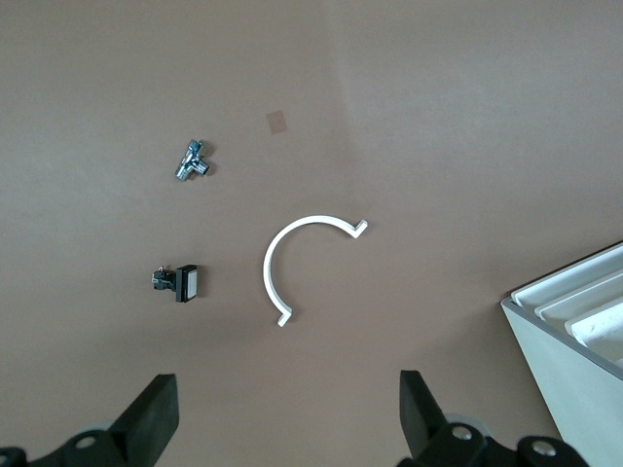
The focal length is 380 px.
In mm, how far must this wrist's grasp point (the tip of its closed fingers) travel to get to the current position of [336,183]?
413

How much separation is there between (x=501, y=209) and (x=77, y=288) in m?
0.651

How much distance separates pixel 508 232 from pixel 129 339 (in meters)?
0.600

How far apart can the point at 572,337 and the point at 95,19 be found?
734 millimetres

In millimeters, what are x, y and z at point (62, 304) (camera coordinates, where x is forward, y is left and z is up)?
(579, 390, -103)

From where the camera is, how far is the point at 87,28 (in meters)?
0.523

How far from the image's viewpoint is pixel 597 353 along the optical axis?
0.399m

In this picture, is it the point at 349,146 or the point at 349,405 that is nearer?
the point at 349,146

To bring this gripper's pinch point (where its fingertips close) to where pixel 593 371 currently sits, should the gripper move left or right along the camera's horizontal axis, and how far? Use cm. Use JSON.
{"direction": "right", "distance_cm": 29.6}

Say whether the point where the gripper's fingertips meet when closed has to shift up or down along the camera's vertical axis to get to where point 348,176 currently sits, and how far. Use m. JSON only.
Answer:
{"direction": "up", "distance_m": 0.151}

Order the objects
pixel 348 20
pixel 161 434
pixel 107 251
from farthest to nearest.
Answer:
1. pixel 107 251
2. pixel 348 20
3. pixel 161 434

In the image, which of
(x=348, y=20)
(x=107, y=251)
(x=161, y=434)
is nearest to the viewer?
(x=161, y=434)

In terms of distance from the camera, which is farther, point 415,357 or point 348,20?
point 415,357

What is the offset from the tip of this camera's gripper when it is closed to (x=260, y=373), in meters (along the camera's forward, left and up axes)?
(0.427, 0.075, -0.151)

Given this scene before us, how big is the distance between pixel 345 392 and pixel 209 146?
16.91 inches

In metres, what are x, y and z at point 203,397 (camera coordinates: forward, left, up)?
(0.598, 0.176, -0.255)

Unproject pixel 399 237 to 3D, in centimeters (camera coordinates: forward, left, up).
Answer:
(56.0, -12.6, 0.0)

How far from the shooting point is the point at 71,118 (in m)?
0.540

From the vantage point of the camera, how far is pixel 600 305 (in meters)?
0.454

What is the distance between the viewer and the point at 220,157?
547mm

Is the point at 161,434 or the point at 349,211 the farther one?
the point at 349,211

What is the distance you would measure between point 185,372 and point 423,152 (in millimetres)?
495

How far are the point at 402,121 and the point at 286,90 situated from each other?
0.558 feet

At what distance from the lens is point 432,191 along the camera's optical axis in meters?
0.550

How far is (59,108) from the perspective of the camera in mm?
538

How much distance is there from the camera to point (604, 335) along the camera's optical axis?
0.416m

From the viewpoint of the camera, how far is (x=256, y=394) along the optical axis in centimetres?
59.7
